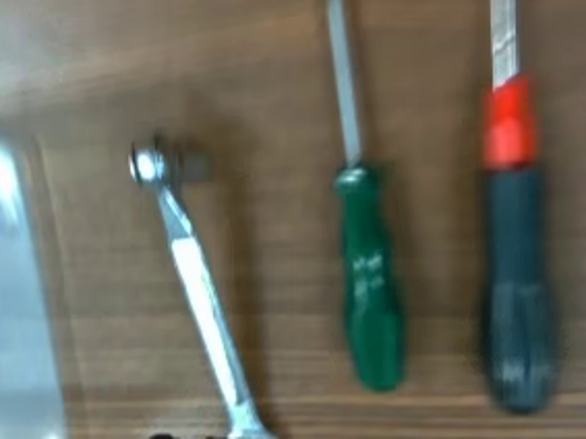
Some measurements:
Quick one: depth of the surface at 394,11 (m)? Looks like 0.209 meters.
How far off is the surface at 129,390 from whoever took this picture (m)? The surface at 129,390 sits about 0.253 meters away.
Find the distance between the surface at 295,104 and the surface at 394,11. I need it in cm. Somewhere around 4.1 centimeters.
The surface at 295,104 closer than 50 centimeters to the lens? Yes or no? yes
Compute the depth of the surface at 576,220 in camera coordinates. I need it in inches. I'd say 8.4 inches.
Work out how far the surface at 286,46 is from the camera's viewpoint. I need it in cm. Looks like 21.6 centimeters.
